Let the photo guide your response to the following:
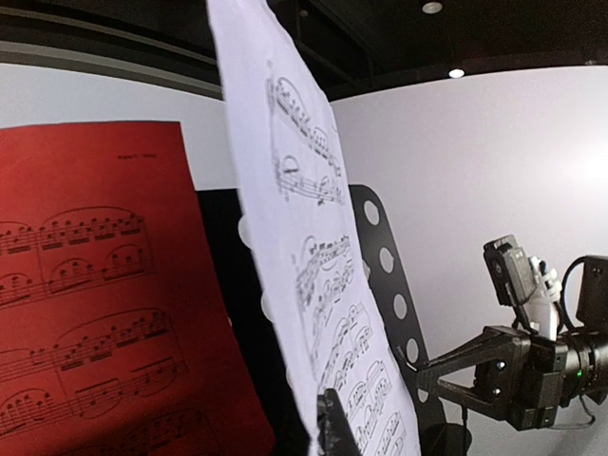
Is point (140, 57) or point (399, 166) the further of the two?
point (140, 57)

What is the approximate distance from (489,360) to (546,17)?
290.2cm

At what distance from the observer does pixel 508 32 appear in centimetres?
204.9

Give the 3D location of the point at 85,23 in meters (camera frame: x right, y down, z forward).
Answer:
(-1.580, -1.500, 1.500)

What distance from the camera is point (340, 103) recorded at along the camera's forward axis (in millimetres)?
698

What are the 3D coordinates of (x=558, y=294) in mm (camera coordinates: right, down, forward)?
(186, 42, 190)

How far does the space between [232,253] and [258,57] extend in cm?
10.2

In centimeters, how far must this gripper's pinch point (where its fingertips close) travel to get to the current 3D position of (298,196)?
6.8

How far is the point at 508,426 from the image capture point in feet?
1.815

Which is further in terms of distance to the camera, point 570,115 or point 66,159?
point 570,115

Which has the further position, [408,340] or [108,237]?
[408,340]

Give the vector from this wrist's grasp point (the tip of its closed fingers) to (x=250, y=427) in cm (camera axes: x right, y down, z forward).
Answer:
(-3.0, 3.6, 3.8)

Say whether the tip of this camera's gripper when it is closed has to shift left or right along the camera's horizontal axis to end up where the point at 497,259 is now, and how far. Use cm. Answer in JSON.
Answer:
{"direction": "right", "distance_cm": 14.2}

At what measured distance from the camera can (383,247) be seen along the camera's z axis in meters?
0.282

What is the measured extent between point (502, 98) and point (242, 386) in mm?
645

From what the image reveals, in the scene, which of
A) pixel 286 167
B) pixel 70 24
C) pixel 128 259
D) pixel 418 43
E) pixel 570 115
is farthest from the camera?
pixel 418 43

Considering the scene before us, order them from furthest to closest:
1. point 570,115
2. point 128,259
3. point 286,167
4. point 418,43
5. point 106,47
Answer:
point 418,43 > point 106,47 > point 570,115 > point 128,259 > point 286,167

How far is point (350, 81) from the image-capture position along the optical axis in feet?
11.350

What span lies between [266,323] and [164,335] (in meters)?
0.059

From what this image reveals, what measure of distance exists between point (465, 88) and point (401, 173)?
22.7 centimetres

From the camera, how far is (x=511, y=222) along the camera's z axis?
0.532 meters

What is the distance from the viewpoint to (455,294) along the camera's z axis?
60.3 centimetres

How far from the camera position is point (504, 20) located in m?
1.884

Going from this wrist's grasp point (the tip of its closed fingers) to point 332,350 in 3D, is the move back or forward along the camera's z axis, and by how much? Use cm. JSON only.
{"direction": "forward", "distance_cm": 2.4}

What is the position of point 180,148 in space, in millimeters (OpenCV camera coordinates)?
(-67, -45, 150)

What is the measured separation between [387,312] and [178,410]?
0.190 metres

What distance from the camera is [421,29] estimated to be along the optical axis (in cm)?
238.8
